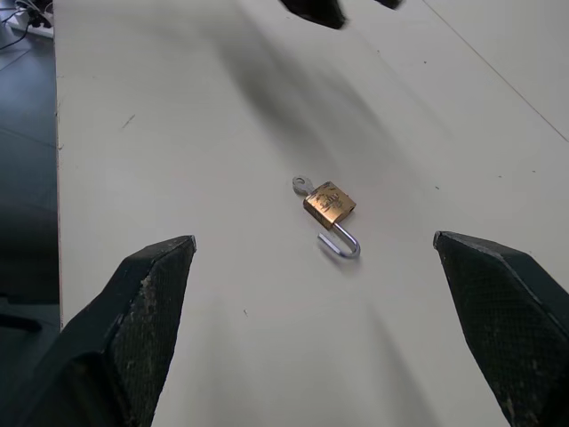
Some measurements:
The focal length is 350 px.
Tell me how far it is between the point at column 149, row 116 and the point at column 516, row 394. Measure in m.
My estimate is 0.239 m.
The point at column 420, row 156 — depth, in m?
It's roughly 0.254 m from the lens.
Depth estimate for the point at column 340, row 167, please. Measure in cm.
About 23.7 cm from the camera.
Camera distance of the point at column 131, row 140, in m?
Its depth is about 0.224 m.
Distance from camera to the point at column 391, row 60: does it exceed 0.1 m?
Yes.
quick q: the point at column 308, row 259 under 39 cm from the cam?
Yes.
